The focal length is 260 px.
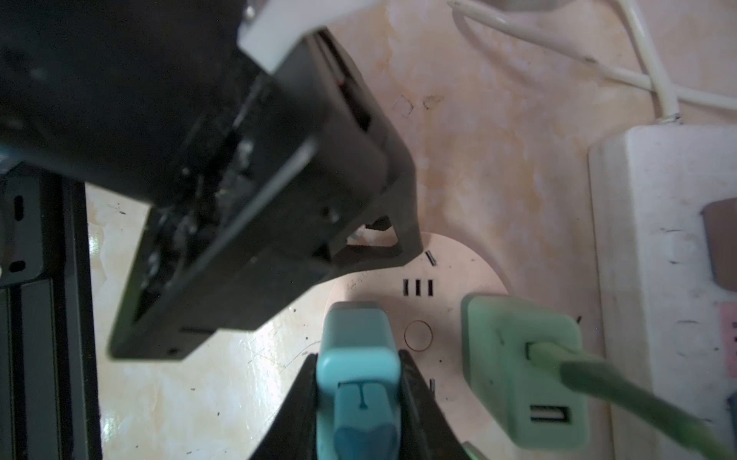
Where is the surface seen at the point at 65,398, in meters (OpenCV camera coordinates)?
(-0.186, 0.106, 0.164)

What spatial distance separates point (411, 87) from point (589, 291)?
0.539 feet

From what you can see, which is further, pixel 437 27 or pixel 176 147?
pixel 437 27

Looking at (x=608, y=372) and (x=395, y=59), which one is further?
(x=395, y=59)

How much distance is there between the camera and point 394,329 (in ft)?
0.434

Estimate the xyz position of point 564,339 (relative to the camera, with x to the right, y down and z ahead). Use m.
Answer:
(0.067, 0.036, 0.084)

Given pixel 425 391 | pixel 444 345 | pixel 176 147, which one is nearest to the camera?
pixel 176 147

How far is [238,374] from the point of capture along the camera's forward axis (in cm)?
16.1

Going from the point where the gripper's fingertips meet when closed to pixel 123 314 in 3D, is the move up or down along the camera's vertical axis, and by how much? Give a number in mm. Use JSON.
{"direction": "up", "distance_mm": 32}

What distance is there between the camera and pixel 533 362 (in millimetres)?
81

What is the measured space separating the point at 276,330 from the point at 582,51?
264 millimetres

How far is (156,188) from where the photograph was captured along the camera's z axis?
5.4 cm

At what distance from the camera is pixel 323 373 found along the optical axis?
0.253 feet

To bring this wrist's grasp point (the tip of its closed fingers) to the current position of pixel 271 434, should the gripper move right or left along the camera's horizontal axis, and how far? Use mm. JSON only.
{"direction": "left", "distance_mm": 21}

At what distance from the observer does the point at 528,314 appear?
0.089 meters

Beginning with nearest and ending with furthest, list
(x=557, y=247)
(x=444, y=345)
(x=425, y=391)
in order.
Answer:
(x=425, y=391)
(x=444, y=345)
(x=557, y=247)

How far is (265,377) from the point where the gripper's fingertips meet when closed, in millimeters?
96

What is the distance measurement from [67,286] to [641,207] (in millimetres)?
344

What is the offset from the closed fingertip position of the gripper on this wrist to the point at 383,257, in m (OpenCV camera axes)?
(0.011, -0.035, 0.023)

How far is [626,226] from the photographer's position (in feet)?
0.453

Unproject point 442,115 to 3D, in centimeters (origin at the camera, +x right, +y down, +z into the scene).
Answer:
(5.6, -6.6, 17.2)

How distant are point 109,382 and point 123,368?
12 millimetres

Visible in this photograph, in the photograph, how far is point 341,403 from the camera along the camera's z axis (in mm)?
69

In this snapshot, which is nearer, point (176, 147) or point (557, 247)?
point (176, 147)

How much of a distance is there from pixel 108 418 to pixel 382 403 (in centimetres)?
20.0

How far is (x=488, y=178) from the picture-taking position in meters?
0.167

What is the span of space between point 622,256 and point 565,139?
0.240ft
